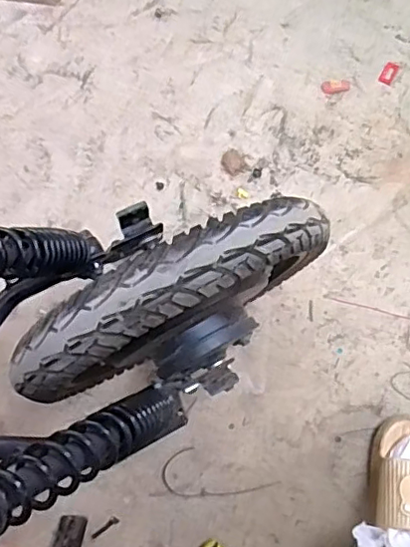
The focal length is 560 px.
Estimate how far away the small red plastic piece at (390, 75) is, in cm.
102.7
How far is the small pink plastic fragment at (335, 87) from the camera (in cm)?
102.0
